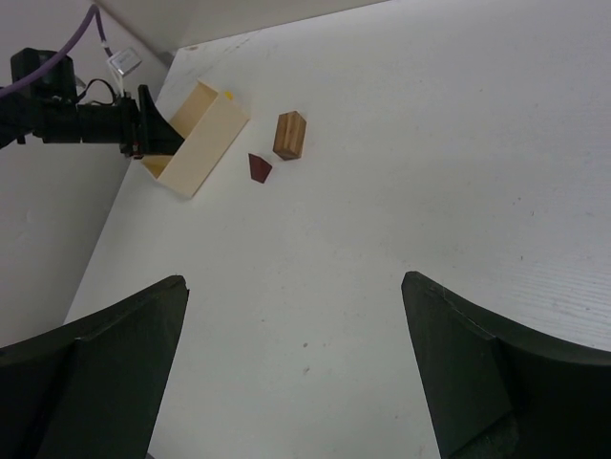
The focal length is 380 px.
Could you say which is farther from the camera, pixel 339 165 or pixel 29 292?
pixel 29 292

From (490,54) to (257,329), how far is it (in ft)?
1.386

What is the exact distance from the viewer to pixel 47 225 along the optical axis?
2.414 ft

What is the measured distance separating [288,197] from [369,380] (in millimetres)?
253

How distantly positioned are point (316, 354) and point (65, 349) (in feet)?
1.186

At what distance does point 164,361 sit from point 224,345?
38.3 centimetres

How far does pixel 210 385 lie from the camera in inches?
18.93

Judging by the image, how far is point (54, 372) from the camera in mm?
72

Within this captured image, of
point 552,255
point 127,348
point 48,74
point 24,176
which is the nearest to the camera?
point 127,348

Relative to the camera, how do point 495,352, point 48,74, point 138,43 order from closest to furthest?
point 495,352
point 48,74
point 138,43

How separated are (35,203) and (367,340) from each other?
688 millimetres

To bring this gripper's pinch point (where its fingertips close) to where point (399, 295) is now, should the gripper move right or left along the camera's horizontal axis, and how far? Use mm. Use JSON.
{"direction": "right", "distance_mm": 100}

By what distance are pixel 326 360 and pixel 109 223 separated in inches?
21.70

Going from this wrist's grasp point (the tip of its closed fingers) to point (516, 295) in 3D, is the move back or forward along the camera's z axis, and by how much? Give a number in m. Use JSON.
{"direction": "forward", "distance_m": 0.184}

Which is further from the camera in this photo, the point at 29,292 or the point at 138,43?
the point at 138,43

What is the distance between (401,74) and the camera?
47.9 centimetres

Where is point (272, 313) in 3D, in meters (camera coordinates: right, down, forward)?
(-0.043, 0.100, 0.466)

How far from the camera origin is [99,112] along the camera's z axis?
518 mm

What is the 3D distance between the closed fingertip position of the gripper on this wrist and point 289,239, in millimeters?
340

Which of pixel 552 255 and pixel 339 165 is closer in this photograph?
pixel 552 255

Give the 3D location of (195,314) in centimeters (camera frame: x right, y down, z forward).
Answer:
(-16.0, 11.6, 53.6)

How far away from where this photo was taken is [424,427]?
1.108 feet

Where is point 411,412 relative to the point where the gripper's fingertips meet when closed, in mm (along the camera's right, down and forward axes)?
(102, 148, 198)

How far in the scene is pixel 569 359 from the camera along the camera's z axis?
6.2 centimetres

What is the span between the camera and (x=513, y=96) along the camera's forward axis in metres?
0.392

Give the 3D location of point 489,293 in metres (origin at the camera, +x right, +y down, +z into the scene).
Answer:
(0.168, 0.056, 0.346)

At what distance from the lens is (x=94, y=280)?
0.704m
